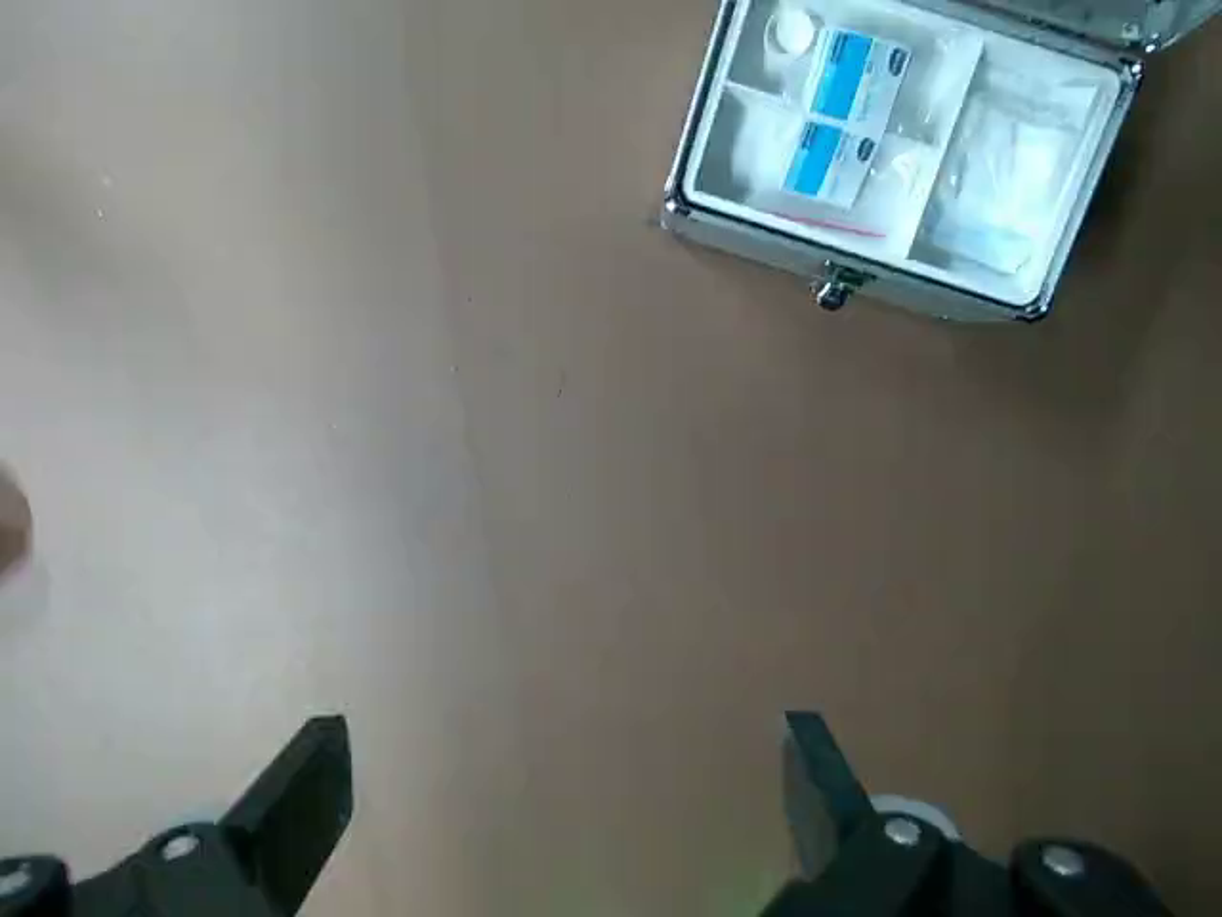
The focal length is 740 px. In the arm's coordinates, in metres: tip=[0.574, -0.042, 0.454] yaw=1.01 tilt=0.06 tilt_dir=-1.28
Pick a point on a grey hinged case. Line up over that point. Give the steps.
Grey hinged case: at (957, 228)
Where the gripper would land: (626, 441)
Error right in the image: about 0.218 m
Error up in the image: about 0.151 m
Image right, in the arm's axes = (cos(yaw), sin(yaw)) = (cos(1.01), sin(1.01)) = (0.532, 0.847)
Image up, in the arm's axes = (-sin(yaw), cos(yaw)) = (-0.847, 0.532)
Move = error right * image right + error up * image up = 0.218 * (0.532, 0.847) + 0.151 * (-0.847, 0.532) = (-0.012, 0.265) m
Target = tip + move = (0.574, -0.042) + (-0.012, 0.265) = (0.562, 0.223) m
Distance to move = sqrt((-0.012)^2 + 0.265^2) = 0.265 m
Lined up before moving (within 0.02 m)? 0.265 >= 0.02, so no
